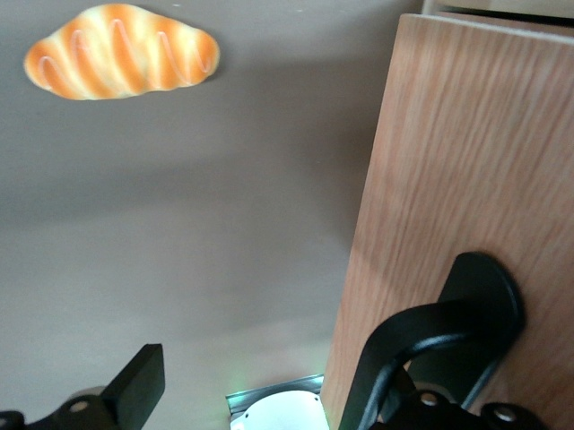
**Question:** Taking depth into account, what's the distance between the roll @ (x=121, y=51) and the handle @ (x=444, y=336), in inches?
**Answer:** 10.4 in

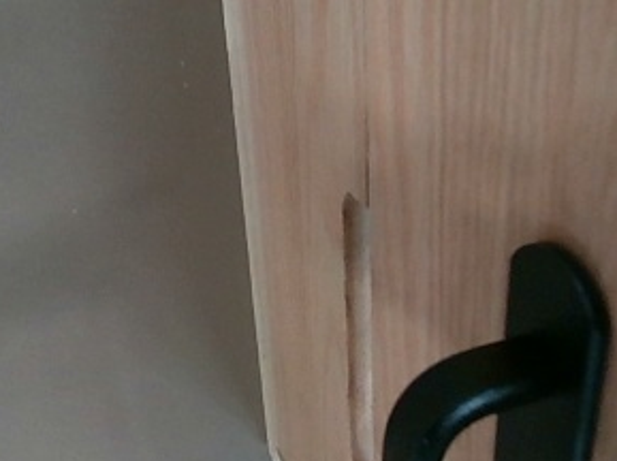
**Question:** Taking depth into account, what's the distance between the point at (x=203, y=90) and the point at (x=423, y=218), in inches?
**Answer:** 7.9 in

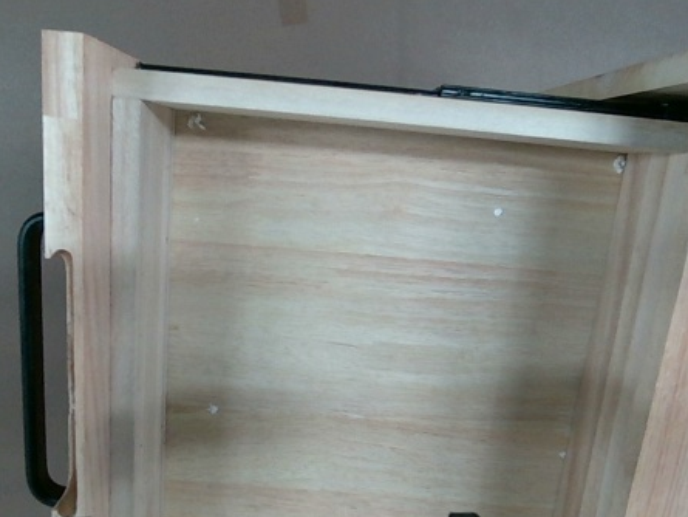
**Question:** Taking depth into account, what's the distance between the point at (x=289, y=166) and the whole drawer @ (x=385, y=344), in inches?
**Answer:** 4.8 in

